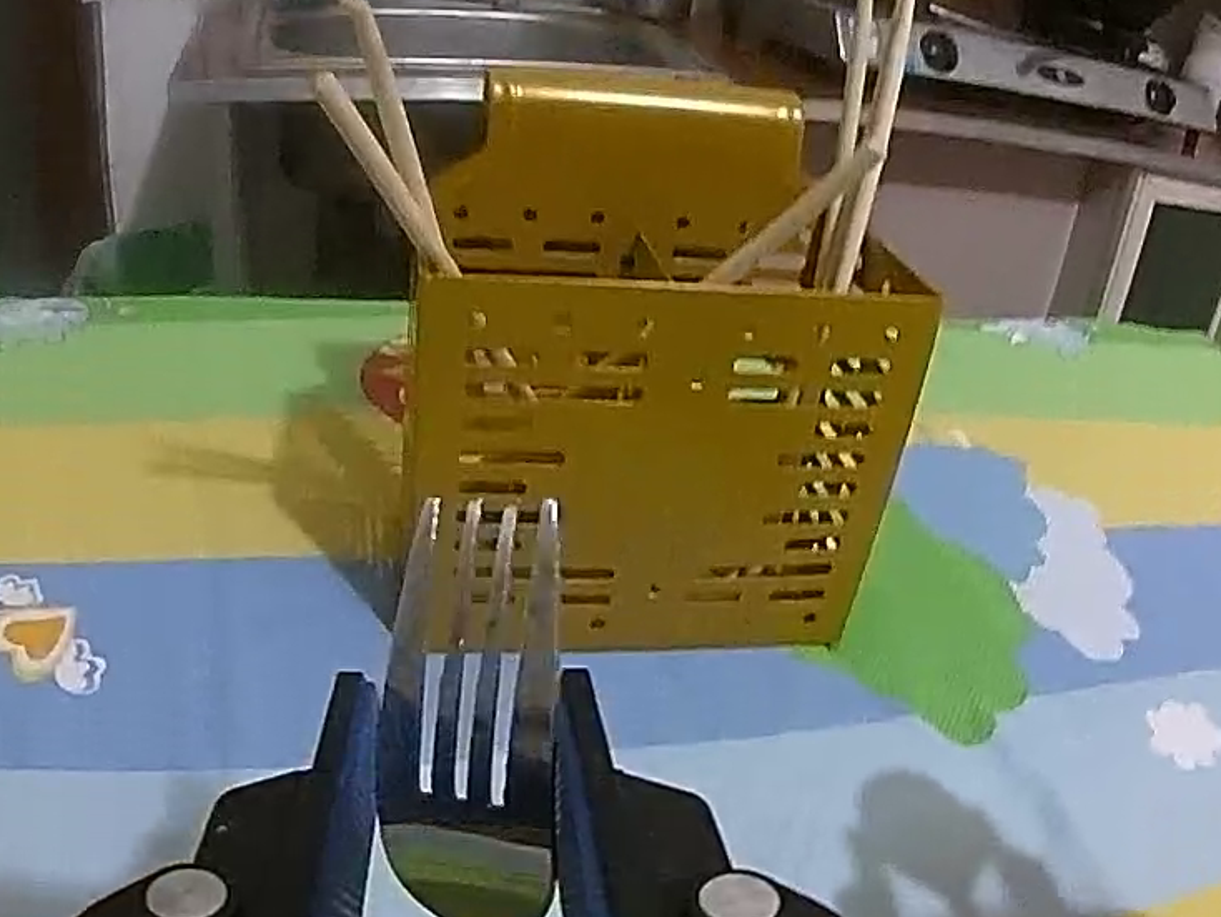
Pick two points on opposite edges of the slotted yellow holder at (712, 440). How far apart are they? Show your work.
Physical size ~ 18.2 cm
Edge pixels: (646, 646), (697, 88)
Apparent size = sqrt((697 - 646)**2 + (646 - 88)**2) = 560 px
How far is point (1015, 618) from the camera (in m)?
0.350
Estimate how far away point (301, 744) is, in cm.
29.1
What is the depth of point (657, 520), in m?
0.304
